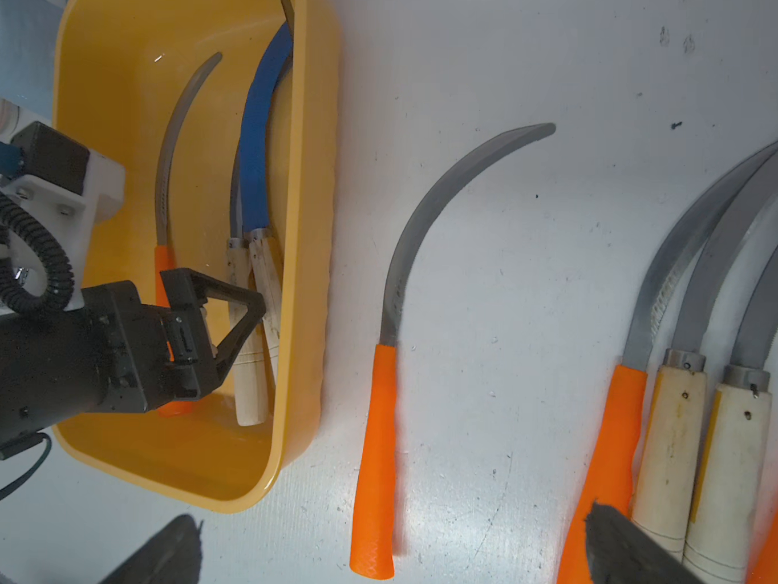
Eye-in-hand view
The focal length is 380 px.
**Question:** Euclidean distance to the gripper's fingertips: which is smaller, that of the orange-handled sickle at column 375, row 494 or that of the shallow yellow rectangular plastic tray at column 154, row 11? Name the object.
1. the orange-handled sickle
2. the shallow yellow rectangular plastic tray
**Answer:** 1

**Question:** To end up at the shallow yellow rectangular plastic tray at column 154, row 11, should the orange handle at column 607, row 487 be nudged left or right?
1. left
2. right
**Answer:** 1

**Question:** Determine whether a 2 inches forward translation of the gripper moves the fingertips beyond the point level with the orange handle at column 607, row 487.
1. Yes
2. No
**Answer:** 2

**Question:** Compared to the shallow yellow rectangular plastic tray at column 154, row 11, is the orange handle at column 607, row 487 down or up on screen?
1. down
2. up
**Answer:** 1

